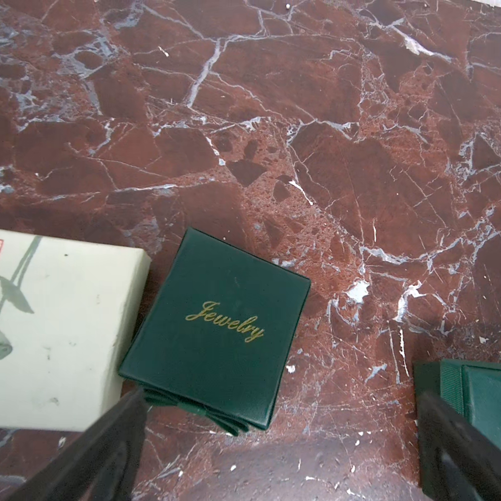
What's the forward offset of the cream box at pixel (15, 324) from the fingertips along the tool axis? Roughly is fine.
Close to 5 cm.
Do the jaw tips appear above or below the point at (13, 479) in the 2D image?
The jaw tips appear above the point at (13, 479) in the 2D image.
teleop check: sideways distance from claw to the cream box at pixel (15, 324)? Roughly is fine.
Should be 13 cm to the left.
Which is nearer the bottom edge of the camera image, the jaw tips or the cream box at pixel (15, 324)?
The jaw tips are closer to the bottom edge than the cream box at pixel (15, 324).
